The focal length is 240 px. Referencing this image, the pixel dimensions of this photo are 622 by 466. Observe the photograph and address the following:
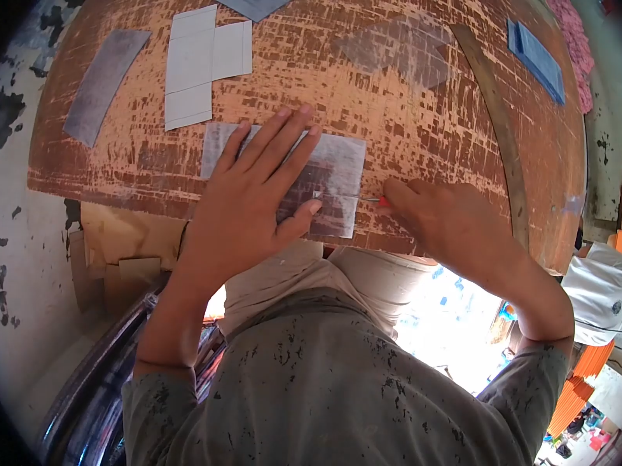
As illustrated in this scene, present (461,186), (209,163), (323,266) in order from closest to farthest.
(461,186) < (209,163) < (323,266)

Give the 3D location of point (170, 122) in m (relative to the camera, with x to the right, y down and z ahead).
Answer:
(-0.159, -0.121, 0.211)

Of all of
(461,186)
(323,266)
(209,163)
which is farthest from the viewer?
(323,266)

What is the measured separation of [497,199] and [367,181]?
0.678 ft

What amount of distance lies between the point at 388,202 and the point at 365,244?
0.064 metres

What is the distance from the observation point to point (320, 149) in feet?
0.774

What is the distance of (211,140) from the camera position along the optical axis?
223 millimetres

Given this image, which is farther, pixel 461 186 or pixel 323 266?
pixel 323 266

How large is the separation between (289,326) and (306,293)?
0.088 meters

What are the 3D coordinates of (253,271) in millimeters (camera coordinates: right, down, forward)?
(-107, 72, 433)

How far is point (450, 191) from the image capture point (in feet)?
0.600

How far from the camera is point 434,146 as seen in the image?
0.242 m

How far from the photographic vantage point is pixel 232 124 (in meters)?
0.223

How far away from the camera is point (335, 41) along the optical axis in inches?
8.08

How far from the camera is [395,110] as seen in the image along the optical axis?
23.0 cm

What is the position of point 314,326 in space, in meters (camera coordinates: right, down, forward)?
(0.004, 0.139, 0.337)

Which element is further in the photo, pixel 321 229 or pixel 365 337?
pixel 365 337

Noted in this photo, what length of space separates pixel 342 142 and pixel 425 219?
11.4 cm

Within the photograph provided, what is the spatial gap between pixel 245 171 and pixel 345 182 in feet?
0.338

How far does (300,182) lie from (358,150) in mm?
69

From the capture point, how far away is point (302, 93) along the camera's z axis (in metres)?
0.220

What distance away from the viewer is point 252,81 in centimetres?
21.3
